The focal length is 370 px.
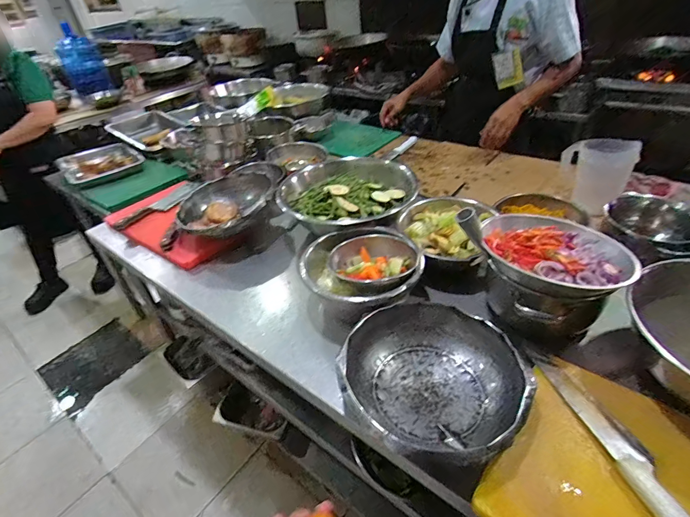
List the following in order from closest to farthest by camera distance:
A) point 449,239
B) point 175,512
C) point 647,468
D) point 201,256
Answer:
point 647,468 < point 449,239 < point 201,256 < point 175,512

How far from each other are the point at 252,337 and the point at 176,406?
1.177 meters

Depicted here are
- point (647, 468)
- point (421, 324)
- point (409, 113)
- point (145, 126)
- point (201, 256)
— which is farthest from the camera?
point (409, 113)

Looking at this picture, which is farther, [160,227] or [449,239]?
[160,227]

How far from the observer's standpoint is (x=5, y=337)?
2125 mm

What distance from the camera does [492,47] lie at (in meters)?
1.256

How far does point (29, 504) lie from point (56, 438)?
255 millimetres

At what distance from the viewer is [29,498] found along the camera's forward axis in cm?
139.7

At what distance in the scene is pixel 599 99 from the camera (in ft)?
7.257

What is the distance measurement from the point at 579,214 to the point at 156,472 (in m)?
1.681

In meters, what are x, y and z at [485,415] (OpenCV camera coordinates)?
(0.223, 0.249, 0.593)

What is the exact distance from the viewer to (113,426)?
1.608 meters

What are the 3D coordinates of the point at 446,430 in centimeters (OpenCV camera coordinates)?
(15.9, 26.9, 58.4)

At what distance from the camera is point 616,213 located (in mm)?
1024

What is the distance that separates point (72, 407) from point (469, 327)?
6.250 feet

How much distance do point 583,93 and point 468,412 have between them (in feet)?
7.863

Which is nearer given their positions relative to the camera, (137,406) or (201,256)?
(201,256)

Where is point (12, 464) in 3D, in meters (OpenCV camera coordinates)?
(-1.344, 0.834, 1.510)

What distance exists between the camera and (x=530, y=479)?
0.503 meters

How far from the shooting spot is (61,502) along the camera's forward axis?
1364 mm

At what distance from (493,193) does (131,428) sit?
173.4cm

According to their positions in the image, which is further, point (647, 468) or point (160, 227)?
point (160, 227)

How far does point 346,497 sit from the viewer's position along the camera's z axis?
3.849ft
